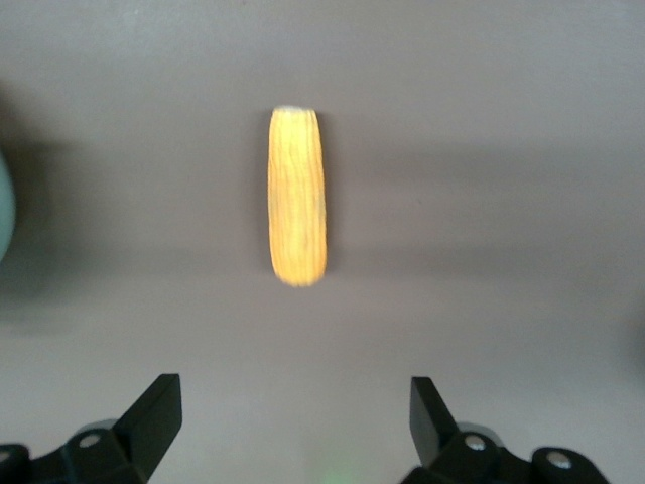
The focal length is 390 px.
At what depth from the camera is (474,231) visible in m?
0.382

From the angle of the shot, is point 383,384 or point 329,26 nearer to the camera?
point 329,26

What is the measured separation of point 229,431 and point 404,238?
0.331 m

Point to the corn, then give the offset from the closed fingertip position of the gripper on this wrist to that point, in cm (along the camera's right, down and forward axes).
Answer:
(298,197), offset (-1.1, -9.8, 15.8)

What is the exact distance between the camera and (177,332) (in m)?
0.430

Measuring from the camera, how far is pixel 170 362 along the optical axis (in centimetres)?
44.7

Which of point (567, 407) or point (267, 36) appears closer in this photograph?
point (267, 36)

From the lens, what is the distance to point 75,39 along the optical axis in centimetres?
31.5

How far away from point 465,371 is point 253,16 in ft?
1.382

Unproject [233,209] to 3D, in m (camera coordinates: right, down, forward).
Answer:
(-0.088, -0.033, 0.373)

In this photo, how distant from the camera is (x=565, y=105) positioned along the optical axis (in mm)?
335

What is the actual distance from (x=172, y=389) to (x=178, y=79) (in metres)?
0.275

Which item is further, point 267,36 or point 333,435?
point 333,435

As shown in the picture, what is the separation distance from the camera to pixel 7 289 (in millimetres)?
409

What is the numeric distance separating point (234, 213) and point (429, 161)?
18.9cm

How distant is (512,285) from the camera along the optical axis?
1.334 feet

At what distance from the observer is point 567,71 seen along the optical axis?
1.065 feet

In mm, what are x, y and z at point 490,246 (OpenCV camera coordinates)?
(165, 3, 389)
